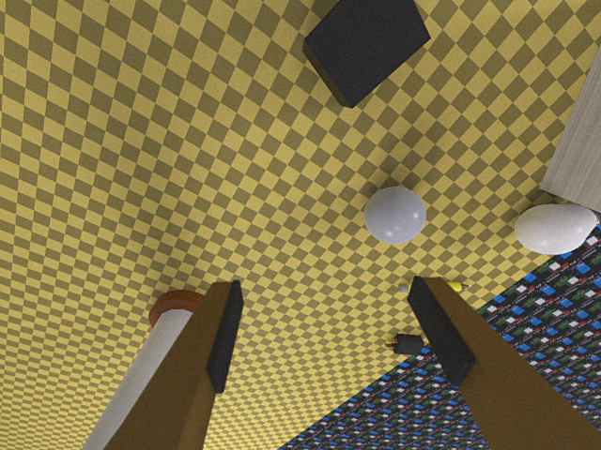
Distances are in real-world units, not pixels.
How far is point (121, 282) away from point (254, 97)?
286mm

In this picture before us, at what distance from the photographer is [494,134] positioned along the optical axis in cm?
22.5

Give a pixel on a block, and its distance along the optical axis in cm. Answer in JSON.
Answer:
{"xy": [363, 45], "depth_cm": 14.7}

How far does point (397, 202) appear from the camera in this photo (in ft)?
0.683

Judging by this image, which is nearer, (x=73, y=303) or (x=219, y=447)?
(x=73, y=303)

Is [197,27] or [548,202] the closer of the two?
[197,27]

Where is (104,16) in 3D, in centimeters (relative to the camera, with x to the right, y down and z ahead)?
(-14.7, -15.7, 17.7)

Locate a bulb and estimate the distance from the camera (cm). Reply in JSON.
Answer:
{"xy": [555, 227], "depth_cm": 22.7}

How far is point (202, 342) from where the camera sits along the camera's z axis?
61mm

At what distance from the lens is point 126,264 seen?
0.292 metres

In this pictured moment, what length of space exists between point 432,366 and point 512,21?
6.941 feet

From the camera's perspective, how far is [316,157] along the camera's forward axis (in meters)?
0.232

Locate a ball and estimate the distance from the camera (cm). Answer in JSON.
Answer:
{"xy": [394, 215], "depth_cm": 20.7}

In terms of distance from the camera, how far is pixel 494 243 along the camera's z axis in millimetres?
288

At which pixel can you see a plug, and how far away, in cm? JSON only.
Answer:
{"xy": [406, 344], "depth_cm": 35.4}

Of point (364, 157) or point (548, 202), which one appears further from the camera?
point (548, 202)

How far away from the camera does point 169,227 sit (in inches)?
10.52

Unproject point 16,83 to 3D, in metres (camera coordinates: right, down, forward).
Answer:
(-0.237, -0.118, 0.197)

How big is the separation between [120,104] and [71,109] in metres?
0.044

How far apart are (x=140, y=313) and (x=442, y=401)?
2.591 metres

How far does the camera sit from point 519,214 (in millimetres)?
269
